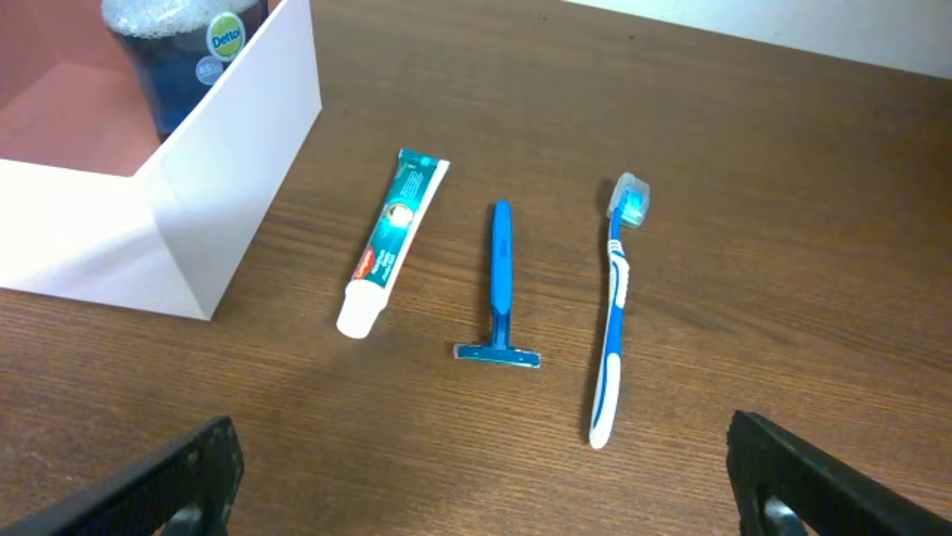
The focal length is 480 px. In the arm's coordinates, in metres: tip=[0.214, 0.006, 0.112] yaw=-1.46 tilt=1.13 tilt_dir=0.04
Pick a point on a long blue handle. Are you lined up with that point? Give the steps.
Long blue handle: at (500, 270)
Where the gripper would land, going straight down: below the image
Gap right in the image: about 0.030 m
Gap up in the image: about 0.134 m
Image right, in the arm's axes = (cos(yaw), sin(yaw)) = (cos(-1.46), sin(-1.46)) = (0.111, -0.994)
Image up, in the arm's axes = (-sin(yaw), cos(yaw)) = (0.994, 0.111)
Move = gap right * image right + gap up * image up = 0.030 * (0.111, -0.994) + 0.134 * (0.994, 0.111) = (0.137, -0.015) m
Target = tip + move = (0.214, 0.006) + (0.137, -0.015) = (0.351, -0.009) m
Length of the move = sqrt(0.137^2 + (-0.015)^2) = 0.138 m
Lined up (within 0.02 m)? 0.138 >= 0.02, so no
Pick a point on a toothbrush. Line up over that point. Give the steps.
Toothbrush: at (632, 192)
Where the gripper would land, going straight down: below the image
Gap right in the image: about 0.122 m
Gap up in the image: about 0.211 m
Image right, in the arm's axes = (cos(yaw), sin(yaw)) = (cos(-1.46), sin(-1.46)) = (0.111, -0.994)
Image up, in the arm's axes = (-sin(yaw), cos(yaw)) = (0.994, 0.111)
Move = gap right * image right + gap up * image up = 0.122 * (0.111, -0.994) + 0.211 * (0.994, 0.111) = (0.223, -0.098) m
Target = tip + move = (0.214, 0.006) + (0.223, -0.098) = (0.437, -0.092) m
Length of the move = sqrt(0.223^2 + (-0.098)^2) = 0.244 m
Lined up to begin with (within 0.02 m)? 0.244 >= 0.02, so no
